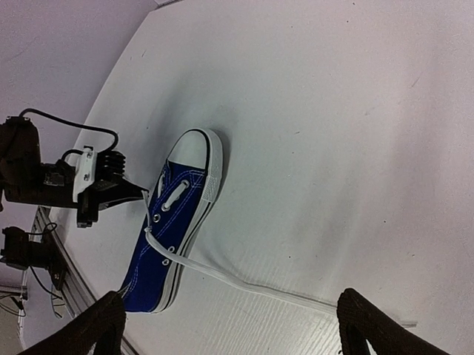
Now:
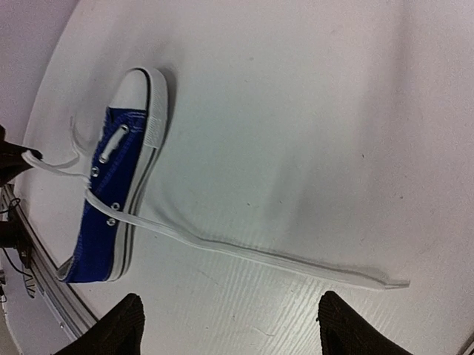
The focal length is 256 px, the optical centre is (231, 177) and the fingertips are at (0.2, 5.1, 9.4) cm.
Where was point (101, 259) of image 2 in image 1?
[151, 293]
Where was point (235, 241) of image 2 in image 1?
[276, 286]
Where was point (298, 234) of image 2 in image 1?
[329, 283]
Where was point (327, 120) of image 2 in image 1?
[358, 189]
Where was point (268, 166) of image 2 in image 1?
[308, 226]
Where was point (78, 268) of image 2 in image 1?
[129, 298]
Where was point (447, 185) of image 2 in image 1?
[451, 246]
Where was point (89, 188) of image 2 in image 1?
[150, 232]
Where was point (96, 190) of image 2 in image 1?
[157, 234]
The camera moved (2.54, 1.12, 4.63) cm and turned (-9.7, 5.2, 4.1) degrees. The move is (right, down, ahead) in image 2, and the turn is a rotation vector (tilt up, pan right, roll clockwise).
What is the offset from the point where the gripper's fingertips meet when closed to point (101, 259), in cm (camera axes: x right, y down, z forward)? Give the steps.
In image 1: (151, 293)
Lens distortion: too large to triangulate
Depth by eye ~ 23.5 cm
Right of the camera ~ -13.6 cm
Down from the camera ~ 8.5 cm
From the fingertips = (right, down, depth) - fingertips = (-13.6, 8.5, 23.5) - (0.2, 5.1, 9.4) = (-13.8, 3.4, 14.1) cm
Would the fingertips close on that exact spot? no
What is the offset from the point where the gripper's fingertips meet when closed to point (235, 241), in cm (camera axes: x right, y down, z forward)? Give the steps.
In image 1: (276, 286)
Lens distortion: too large to triangulate
Depth by eye ~ 21.1 cm
Right of the camera = (x - centre x) * depth / focal length = (235 - 231) * 21.1 / 256 = 0.3 cm
Down from the camera = (y - centre y) * depth / focal length = (241 - 177) * 21.1 / 256 = 5.3 cm
From the fingertips = (right, down, depth) - fingertips = (0.3, 5.3, 21.1) - (0.2, 5.1, 9.4) = (0.1, 0.2, 11.7) cm
Would the fingertips close on that exact spot? no
